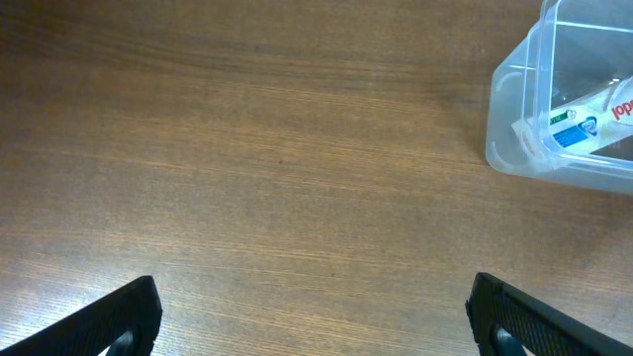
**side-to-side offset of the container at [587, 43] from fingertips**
right 230 mm

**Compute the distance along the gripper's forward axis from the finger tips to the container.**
223 mm

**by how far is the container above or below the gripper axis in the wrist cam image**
up 57 mm

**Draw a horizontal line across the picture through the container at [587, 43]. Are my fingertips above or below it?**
below

